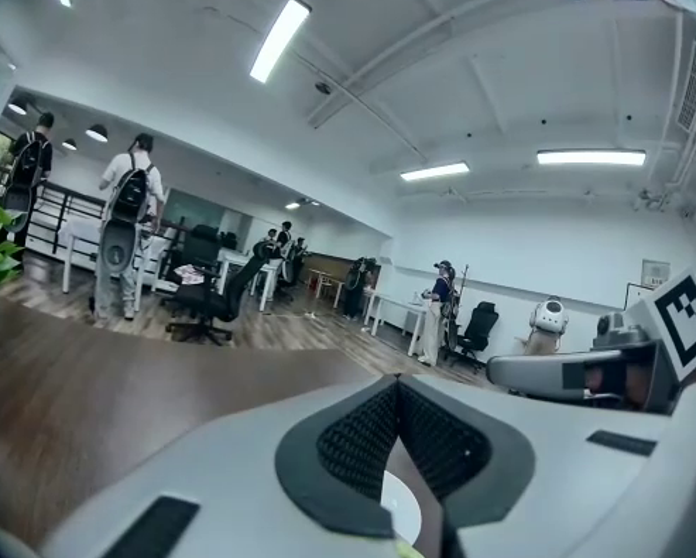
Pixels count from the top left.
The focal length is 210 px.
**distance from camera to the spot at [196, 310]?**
It's about 1.668 m away.

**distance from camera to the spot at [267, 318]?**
It's about 3.194 m away.

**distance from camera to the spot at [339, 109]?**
It's about 2.758 m away.

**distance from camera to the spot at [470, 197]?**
It's about 3.419 m away.

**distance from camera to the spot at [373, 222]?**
It's about 4.478 m away.

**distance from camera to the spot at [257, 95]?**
It's about 2.830 m away.

